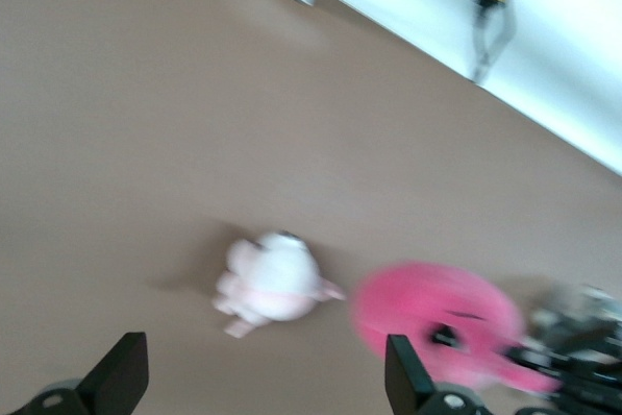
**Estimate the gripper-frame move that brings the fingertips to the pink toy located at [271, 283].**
left: 2.0 centimetres, down: 8.7 centimetres, forward: 41.1 centimetres

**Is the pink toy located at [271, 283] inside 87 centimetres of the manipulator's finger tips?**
yep

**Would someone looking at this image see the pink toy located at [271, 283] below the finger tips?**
nope

